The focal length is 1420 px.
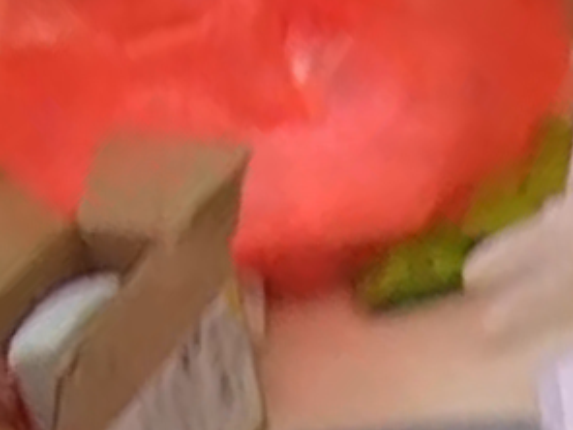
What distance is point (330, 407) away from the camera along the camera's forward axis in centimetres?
66.7

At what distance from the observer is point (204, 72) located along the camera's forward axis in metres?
0.70

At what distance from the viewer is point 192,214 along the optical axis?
1.836ft

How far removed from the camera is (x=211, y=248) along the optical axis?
0.58 m

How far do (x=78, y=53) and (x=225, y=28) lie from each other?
0.237 feet

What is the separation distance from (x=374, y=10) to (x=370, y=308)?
200 mm

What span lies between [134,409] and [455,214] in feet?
0.90

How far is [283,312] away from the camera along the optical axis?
729 mm

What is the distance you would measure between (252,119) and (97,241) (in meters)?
0.13

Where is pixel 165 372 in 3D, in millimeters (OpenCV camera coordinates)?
(-49, 64, 571)

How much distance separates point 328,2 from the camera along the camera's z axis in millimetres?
835

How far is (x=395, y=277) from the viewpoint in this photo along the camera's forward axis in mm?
741

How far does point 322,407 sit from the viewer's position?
0.67 meters

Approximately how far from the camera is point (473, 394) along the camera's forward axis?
0.66m

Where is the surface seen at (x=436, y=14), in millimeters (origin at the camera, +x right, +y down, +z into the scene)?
(85, -113, 805)

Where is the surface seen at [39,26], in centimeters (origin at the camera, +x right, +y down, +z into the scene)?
(-11.2, -8.6, 64.6)
